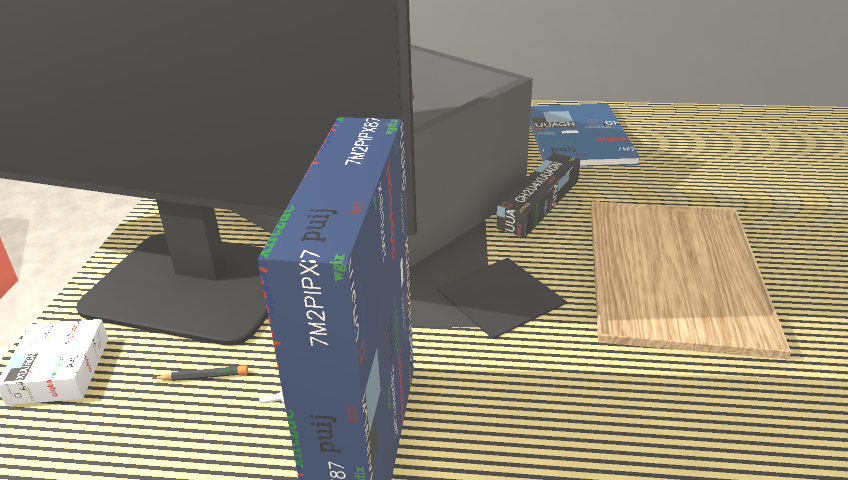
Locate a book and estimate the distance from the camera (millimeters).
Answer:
[582, 134], 1134 millimeters

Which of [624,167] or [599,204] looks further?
[624,167]

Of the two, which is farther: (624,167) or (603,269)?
(624,167)

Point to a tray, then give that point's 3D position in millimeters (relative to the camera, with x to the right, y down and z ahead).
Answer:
(680, 281), at (296, 48, 822)

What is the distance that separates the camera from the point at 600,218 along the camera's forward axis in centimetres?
94.1

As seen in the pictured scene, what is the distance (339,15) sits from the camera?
602mm

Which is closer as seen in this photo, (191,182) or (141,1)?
(141,1)

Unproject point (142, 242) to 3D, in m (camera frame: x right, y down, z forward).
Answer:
(-0.358, 0.003, 0.906)

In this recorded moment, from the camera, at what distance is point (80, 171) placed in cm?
78.5

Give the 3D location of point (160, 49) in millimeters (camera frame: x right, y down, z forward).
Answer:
(-248, -179, 670)

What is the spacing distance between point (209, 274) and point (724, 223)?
649 mm

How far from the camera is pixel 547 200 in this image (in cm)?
94.1

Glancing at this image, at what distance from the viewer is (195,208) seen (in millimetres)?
781

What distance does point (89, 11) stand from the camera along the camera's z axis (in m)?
0.67

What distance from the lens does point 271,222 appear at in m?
0.92

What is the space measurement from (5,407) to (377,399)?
1.341 feet

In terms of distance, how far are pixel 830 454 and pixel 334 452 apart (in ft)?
1.42

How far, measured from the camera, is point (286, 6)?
611mm

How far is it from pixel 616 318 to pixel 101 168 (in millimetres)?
581
